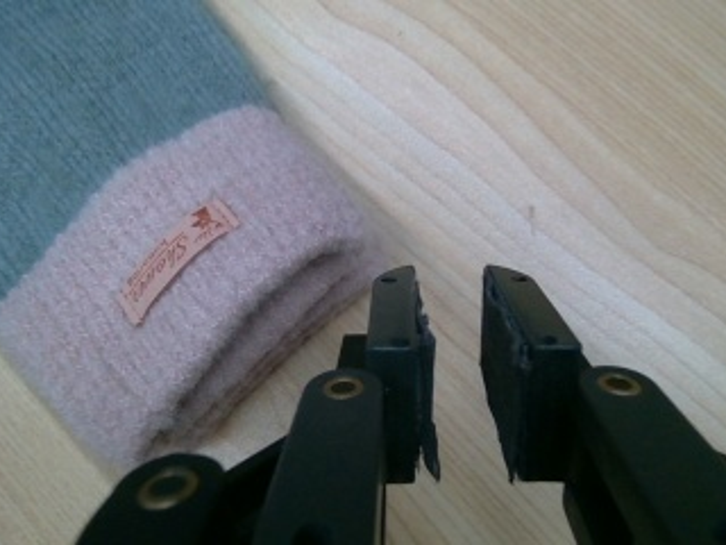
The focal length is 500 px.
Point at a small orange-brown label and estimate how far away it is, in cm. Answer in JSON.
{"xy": [209, 221], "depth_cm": 10.8}
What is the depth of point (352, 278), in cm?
13.2
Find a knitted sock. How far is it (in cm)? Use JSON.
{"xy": [105, 130], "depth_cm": 14.2}
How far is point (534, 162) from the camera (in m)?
0.160
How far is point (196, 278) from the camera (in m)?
0.104
